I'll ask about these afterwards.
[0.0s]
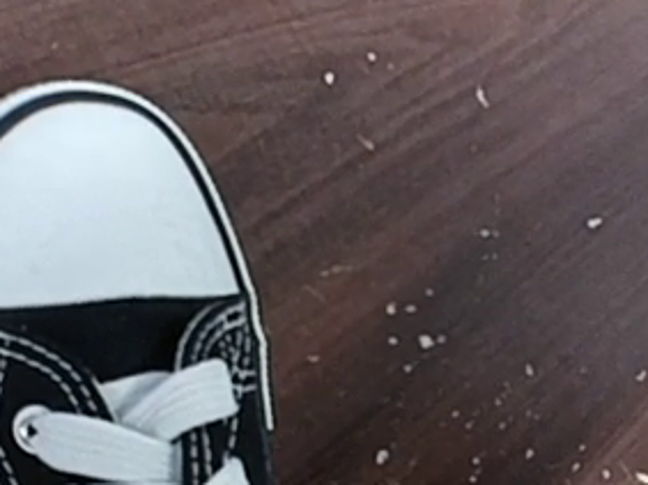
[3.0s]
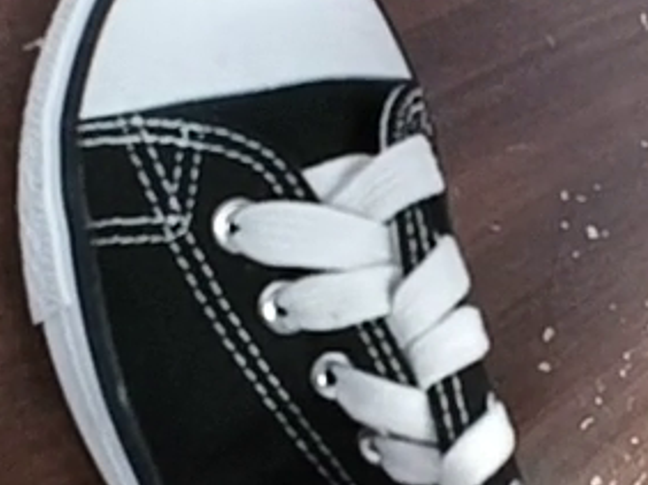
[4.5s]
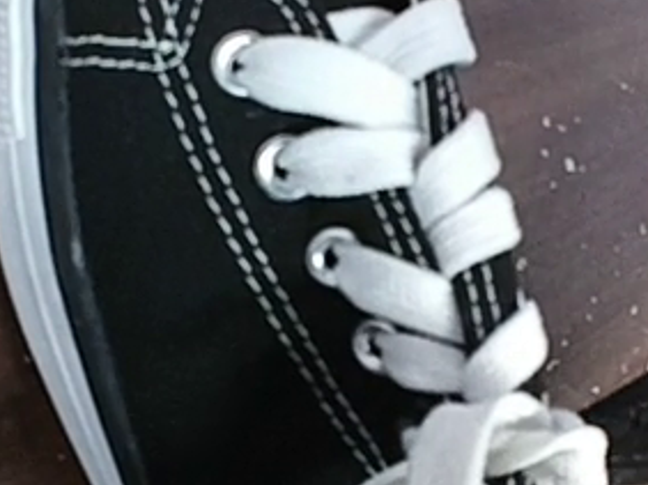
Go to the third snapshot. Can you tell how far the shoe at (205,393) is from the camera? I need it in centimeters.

Roughly 11.4 centimeters.

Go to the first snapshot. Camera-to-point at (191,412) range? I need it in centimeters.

Roughly 14.3 centimeters.

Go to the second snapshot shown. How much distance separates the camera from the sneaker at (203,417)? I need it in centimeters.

Roughly 13.7 centimeters.

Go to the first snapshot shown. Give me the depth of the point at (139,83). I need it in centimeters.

Roughly 21.7 centimeters.

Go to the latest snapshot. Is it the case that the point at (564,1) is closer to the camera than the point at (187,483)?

No.

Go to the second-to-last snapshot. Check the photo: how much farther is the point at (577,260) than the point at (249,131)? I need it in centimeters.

Roughly 9.1 centimeters.

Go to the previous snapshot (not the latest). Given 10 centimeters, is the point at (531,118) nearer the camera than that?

No.

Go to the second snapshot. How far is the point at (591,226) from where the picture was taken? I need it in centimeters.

Roughly 23.7 centimeters.

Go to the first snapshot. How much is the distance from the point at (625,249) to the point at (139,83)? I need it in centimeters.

Roughly 20.5 centimeters.

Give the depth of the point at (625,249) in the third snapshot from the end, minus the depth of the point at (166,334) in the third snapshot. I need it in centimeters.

19.3 centimeters.

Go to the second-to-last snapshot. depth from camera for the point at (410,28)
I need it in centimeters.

Roughly 21.9 centimeters.

